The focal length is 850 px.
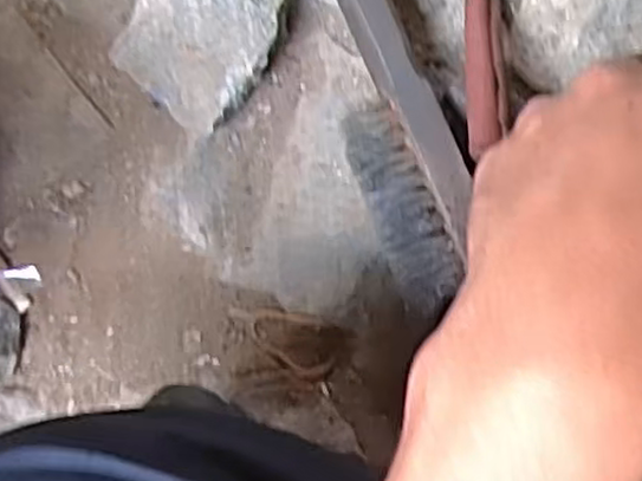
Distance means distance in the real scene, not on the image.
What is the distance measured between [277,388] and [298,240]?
0.243 feet

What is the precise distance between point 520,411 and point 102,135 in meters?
0.321

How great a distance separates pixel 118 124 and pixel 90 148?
0.062 ft

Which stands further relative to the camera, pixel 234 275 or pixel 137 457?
pixel 234 275

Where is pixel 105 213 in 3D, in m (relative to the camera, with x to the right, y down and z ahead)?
(-0.112, -0.015, 0.449)

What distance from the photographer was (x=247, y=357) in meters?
0.438

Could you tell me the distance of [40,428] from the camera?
272 mm

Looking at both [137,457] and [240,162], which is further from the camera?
[240,162]

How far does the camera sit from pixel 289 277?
42.9 centimetres

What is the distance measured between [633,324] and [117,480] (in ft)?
0.482

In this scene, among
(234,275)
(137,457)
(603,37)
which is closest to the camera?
(137,457)

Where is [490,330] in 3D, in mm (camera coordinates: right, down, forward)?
(38, 20, 192)

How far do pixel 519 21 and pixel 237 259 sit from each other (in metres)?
0.187

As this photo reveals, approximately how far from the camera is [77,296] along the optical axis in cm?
45.3

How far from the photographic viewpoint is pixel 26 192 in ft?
1.454

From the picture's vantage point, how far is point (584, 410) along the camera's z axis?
0.176m

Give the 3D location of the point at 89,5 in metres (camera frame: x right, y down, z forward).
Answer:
(-0.121, -0.123, 0.440)

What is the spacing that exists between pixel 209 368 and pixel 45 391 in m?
0.087

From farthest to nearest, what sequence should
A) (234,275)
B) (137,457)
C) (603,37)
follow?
(234,275), (603,37), (137,457)

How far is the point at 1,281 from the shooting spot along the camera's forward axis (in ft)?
1.458

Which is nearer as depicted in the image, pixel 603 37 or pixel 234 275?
pixel 603 37

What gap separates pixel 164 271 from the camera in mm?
446

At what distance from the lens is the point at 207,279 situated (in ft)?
1.451
